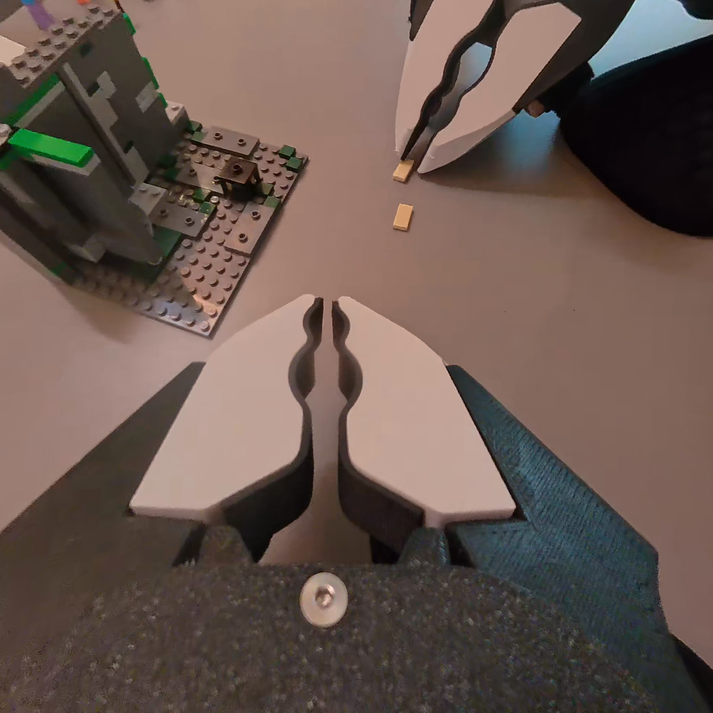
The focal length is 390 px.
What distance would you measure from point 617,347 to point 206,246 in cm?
21.1

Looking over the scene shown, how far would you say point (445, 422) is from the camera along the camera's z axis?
3.24 inches

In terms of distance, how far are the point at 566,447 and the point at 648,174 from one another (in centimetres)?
15.8

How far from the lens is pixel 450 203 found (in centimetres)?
22.3

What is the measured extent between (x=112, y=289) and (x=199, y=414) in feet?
0.50

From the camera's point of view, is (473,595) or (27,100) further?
(27,100)

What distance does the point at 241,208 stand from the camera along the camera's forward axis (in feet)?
0.69

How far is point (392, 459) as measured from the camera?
0.07 meters

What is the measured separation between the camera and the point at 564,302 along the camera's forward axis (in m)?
0.20

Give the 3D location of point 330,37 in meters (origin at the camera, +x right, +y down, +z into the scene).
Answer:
(-0.020, -0.239, 0.276)

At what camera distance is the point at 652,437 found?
0.18 m

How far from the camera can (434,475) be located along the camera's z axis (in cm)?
7.2

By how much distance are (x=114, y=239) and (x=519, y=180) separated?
0.22 metres

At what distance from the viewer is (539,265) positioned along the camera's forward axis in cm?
21.0

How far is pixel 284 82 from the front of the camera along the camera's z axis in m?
0.26

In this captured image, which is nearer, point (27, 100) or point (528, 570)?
point (528, 570)

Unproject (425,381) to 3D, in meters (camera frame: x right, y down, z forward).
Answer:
(0.015, 0.005, 0.092)

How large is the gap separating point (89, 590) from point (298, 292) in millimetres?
160

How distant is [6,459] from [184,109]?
0.21m

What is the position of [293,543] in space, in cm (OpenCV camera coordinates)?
(-2.6, 7.2, 15.8)
